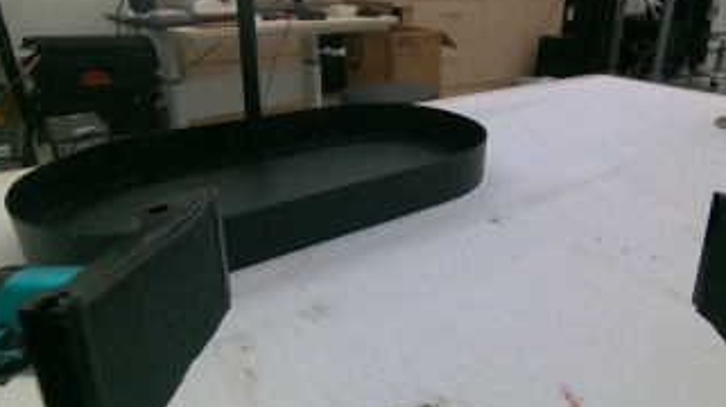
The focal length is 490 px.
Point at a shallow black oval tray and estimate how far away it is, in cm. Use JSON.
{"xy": [317, 172], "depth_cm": 36.9}
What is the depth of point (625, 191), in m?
0.348
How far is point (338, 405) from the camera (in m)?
0.169
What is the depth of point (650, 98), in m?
0.630
